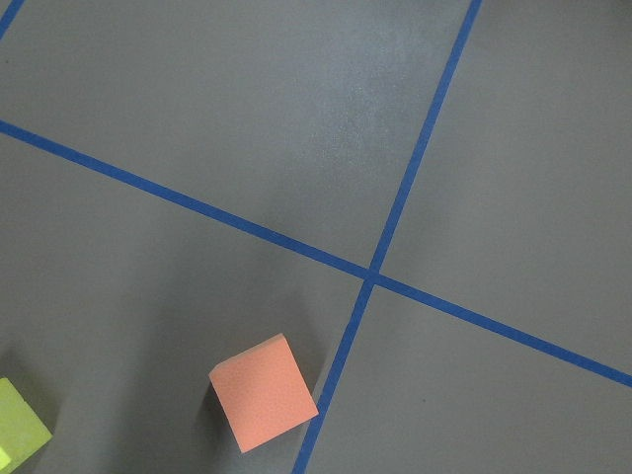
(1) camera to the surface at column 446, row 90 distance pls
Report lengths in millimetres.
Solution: About 445 mm.
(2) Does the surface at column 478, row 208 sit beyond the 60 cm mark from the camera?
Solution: nope
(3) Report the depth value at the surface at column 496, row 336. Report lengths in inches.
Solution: 16.2 in, roughly.
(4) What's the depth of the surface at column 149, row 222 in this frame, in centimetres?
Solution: Somewhere near 39.9 cm.
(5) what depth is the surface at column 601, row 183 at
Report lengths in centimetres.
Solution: 44.3 cm.
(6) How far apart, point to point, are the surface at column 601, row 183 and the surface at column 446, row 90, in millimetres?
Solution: Roughly 176 mm.
